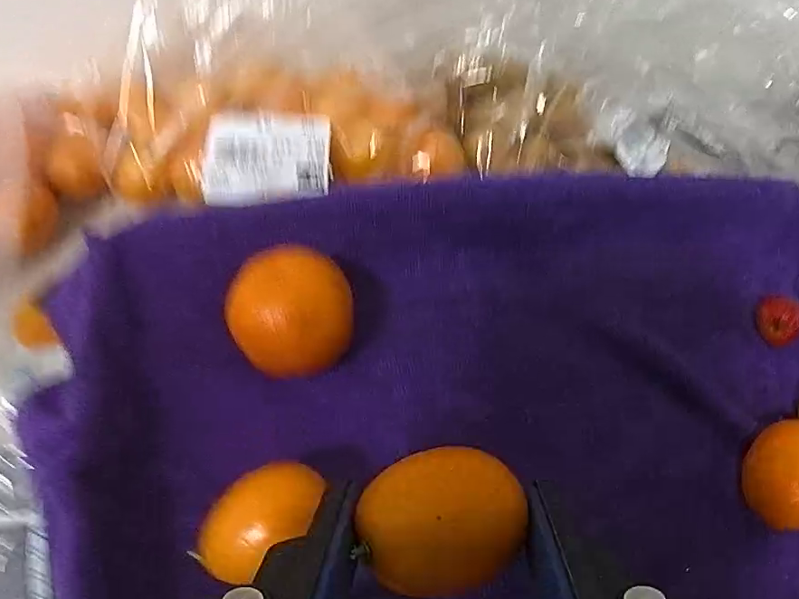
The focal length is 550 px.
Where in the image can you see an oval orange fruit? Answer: (x=443, y=518)
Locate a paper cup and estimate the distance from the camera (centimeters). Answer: No paper cup in view, so I can't say.
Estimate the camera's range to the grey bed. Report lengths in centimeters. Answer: There isn't a grey bed in this view.
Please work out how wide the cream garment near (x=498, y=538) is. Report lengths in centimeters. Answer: This image doesn't seem to have a cream garment in it.
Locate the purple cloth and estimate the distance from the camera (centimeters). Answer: (x=588, y=269), 22.6 cm
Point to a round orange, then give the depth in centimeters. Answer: (x=286, y=309), 16.4 cm
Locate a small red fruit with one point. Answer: (x=781, y=321)
